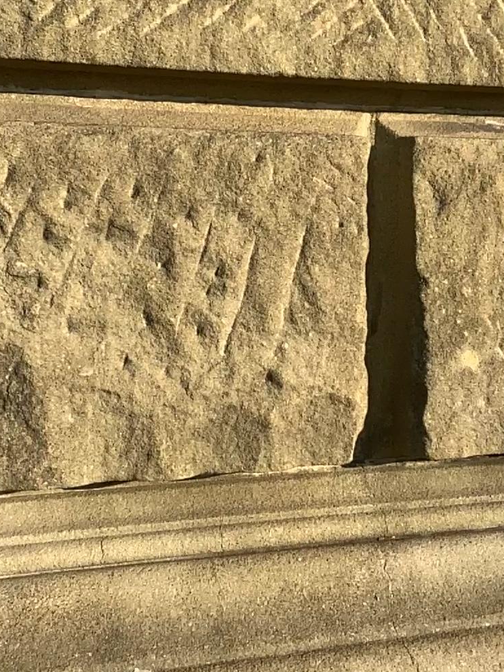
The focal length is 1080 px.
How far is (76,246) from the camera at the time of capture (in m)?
1.30

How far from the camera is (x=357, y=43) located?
1.36m

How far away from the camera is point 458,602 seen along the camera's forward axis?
4.86ft

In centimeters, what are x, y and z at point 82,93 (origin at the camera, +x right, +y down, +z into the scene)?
(-21, -30, 133)

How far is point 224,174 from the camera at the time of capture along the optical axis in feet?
4.40

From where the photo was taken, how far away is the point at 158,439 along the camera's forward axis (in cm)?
135

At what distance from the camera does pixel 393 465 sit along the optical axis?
1.56 metres

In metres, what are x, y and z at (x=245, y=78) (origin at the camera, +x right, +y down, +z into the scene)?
(-0.01, -0.34, 1.39)

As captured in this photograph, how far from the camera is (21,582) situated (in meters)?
1.37

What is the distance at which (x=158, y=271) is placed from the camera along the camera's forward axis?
4.37 feet

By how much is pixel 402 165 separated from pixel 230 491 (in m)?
0.50

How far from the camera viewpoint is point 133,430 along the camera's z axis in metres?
1.34

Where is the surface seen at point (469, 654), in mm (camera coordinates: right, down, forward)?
(284, 414, 1433)
